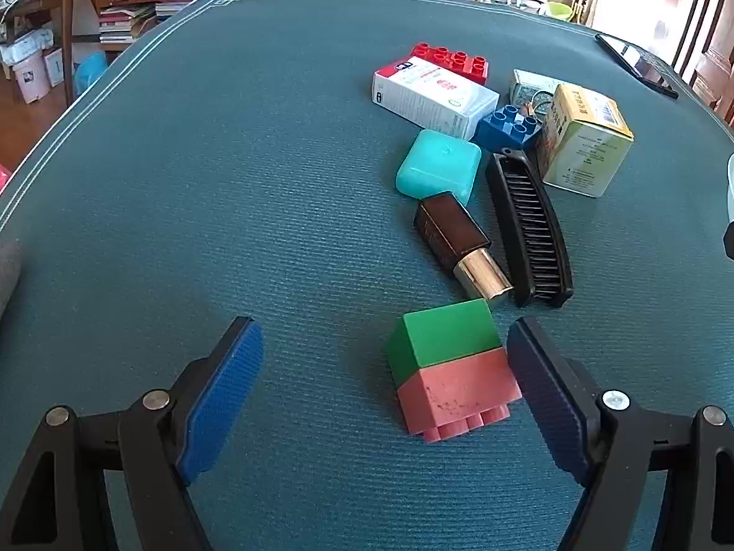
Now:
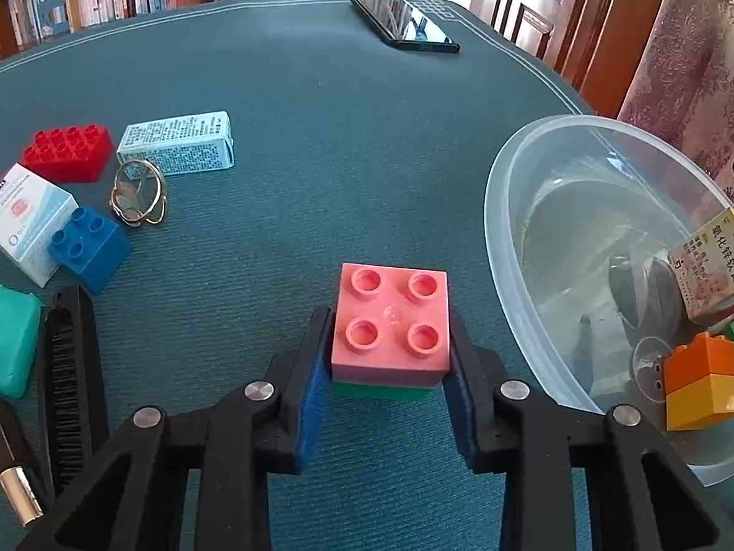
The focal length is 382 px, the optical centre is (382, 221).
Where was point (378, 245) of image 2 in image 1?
[672, 193]
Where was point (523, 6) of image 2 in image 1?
[696, 73]
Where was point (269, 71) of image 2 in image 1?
[571, 72]
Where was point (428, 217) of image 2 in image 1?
[690, 188]
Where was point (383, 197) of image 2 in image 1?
[667, 170]
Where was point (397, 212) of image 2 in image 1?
[676, 180]
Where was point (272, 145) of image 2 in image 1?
hidden
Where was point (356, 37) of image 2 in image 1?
[613, 67]
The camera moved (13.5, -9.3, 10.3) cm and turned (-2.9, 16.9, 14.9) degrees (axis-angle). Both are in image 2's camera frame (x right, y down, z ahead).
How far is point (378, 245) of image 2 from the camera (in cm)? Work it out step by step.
Match in image 1: (672, 193)
Lens distortion: too large to triangulate
Depth by eye ~ 17.9 cm
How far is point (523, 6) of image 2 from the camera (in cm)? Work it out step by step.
Match in image 1: (696, 73)
Lens distortion: too large to triangulate
Depth by eye ~ 78.7 cm
